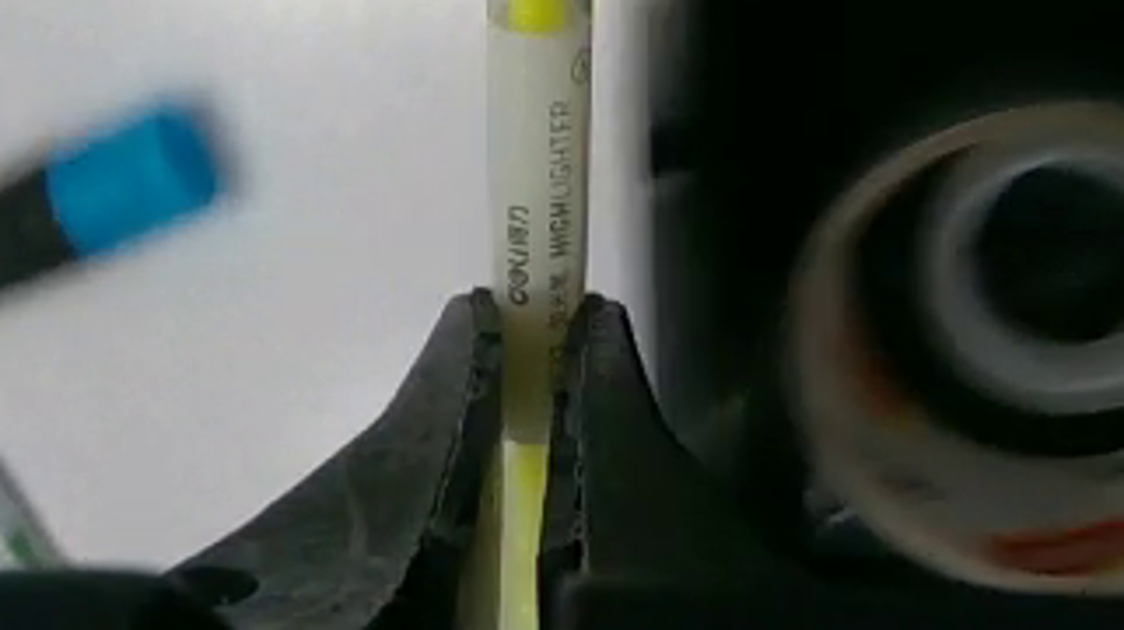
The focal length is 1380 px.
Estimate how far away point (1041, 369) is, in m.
0.246
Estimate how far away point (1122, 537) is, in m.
0.225
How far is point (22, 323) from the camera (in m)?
0.325
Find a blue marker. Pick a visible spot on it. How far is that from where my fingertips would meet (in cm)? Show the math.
Where the fingertips would meet: pixel (540, 331), depth ≈ 14.9 cm
Blue marker: pixel (131, 180), depth ≈ 28.9 cm
Forward = object depth - fingertip depth = 28.9 - 14.9 = 14.0 cm
Right of the fingertips ≈ -9.2 cm
Down from the fingertips ≈ -1.4 cm
Distance = √(forward² + right² + down²) = √(14.0² + (-9.2)² + (-1.4)²) = 16.8 cm
